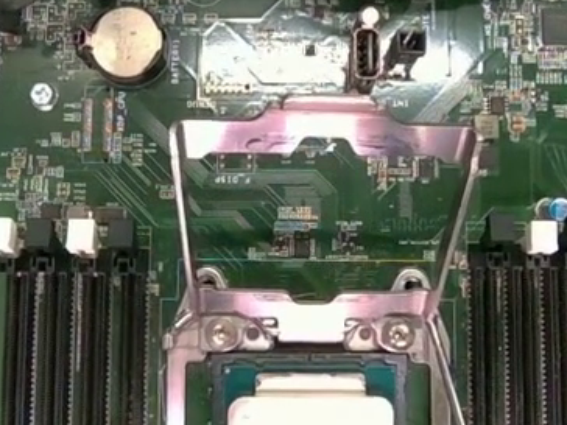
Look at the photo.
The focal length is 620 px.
[request] What width must the gripper clear to close on the coin battery? Tell me briefly.
[reply] Around 0.9 in, I'd say.
[request] How far into the scene is the cpu cover, counting from the camera? Tell me briefly.
[reply] It's 6.7 in away.
